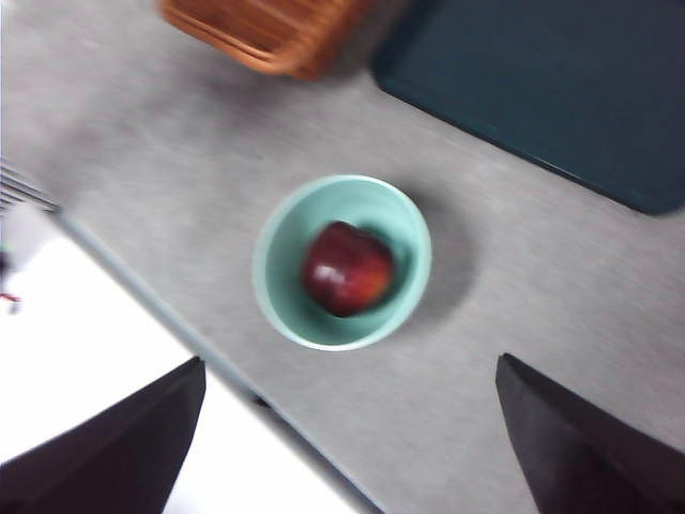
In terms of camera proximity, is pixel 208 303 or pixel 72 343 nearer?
pixel 208 303

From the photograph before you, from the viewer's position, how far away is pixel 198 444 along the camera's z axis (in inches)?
14.49

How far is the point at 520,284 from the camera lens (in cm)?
32.7

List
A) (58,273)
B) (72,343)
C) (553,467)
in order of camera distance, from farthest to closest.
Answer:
(58,273), (72,343), (553,467)

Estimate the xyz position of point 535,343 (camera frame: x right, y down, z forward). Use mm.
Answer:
(120, 57, 314)

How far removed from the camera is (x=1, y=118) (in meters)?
0.563

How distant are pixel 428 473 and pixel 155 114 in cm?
41.1

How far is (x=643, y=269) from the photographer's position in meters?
0.306

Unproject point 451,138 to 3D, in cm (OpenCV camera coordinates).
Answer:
(7.7, -9.0, 37.3)

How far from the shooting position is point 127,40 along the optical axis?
20.82 inches

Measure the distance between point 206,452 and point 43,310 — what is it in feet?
0.731

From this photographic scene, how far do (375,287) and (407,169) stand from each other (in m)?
0.111

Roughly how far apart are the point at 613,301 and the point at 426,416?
5.53 inches

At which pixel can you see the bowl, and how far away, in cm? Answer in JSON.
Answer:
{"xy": [280, 290], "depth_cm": 33.2}

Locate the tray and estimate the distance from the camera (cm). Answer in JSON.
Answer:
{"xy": [557, 96], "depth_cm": 35.1}

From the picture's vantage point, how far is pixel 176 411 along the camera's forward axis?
10.4cm

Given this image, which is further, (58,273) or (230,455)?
(58,273)

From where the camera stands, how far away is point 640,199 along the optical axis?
31.2 cm

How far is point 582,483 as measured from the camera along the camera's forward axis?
0.280ft
